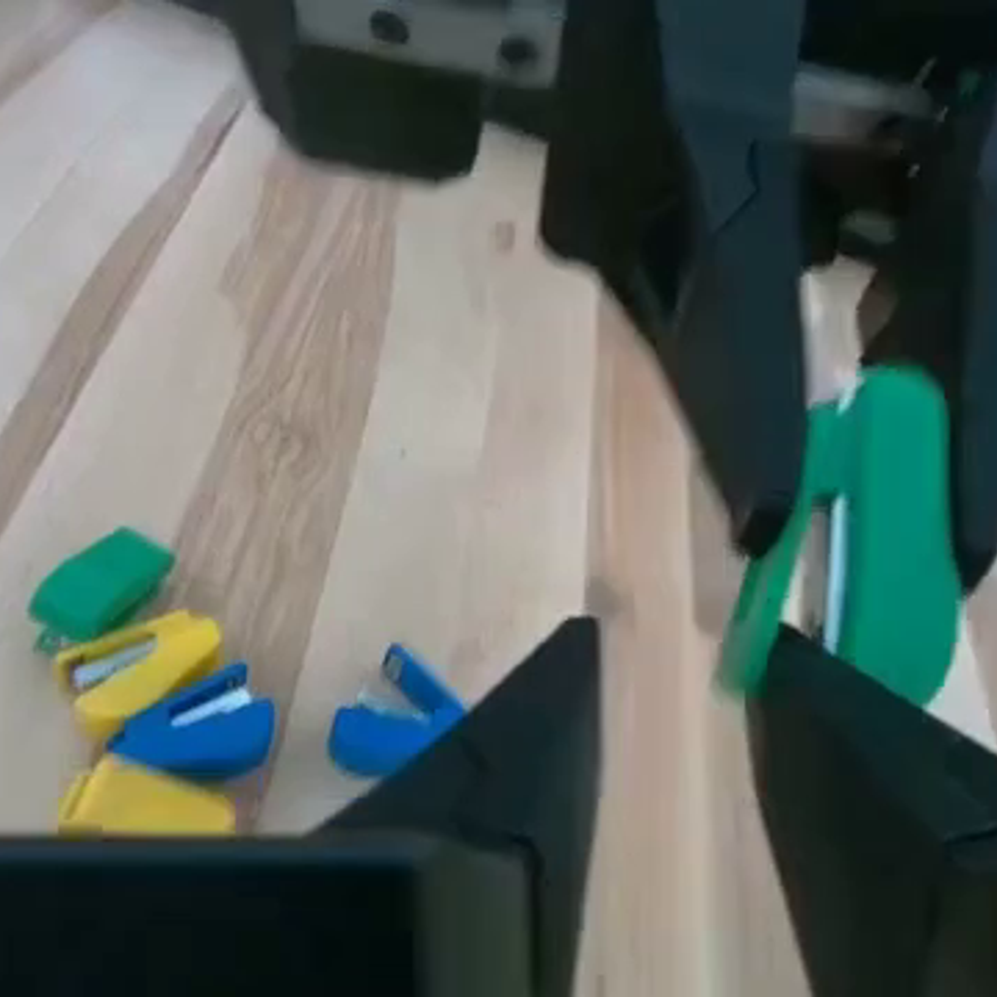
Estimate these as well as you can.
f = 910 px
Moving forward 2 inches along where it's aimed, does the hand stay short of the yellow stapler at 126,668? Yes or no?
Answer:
yes
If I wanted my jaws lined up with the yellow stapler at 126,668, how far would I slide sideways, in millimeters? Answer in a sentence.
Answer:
Laterally, the yellow stapler at 126,668 lies away from the gripper tips by 131 millimeters left.
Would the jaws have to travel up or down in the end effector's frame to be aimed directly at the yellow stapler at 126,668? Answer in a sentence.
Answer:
In gripper coordinates, pointing straight at the yellow stapler at 126,668 requires the gripper to move down.
